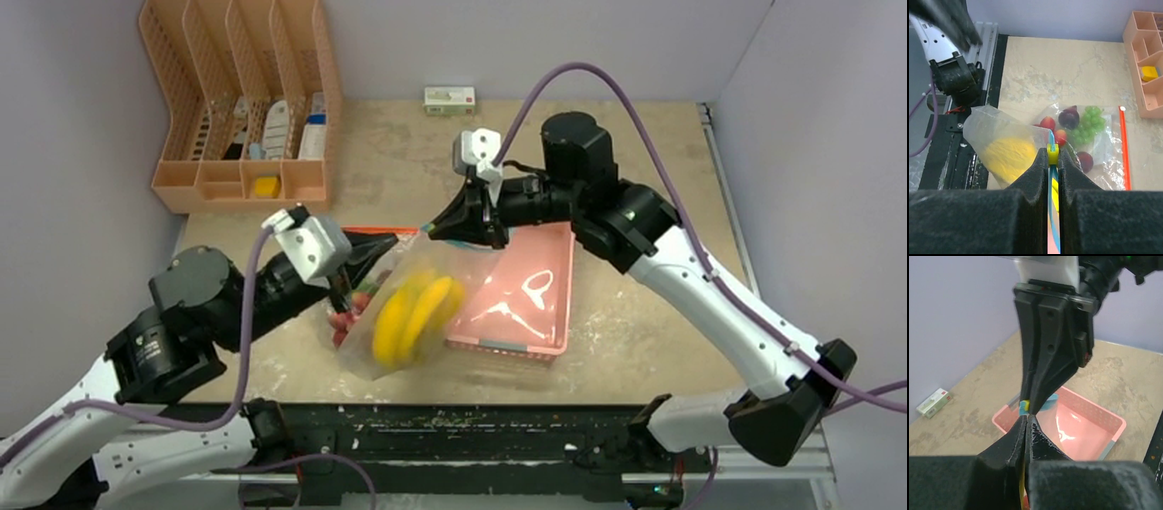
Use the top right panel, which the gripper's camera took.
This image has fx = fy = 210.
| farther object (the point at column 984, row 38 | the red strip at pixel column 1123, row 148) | the point at column 984, row 38 |
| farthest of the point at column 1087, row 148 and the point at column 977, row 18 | the point at column 977, row 18 |
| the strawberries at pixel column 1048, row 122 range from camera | 48 centimetres |
